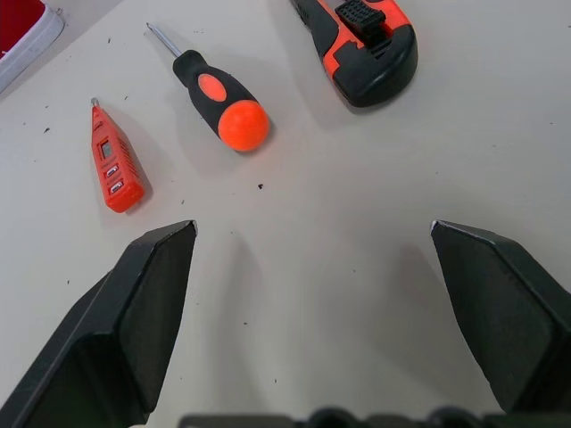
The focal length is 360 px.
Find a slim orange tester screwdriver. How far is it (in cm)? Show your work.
Location: (119, 180)
Endpoints: (94, 159), (129, 147)
Span in the image = sqrt((129 - 94)**2 + (159 - 147)**2) = 37 px
True span ~ 1.8 cm
Depth = focal length * true span / span in the image = 360 * 1.8 / 37 = 17.5 cm
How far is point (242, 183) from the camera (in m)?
0.149
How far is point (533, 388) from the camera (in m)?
0.063
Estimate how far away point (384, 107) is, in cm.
13.9
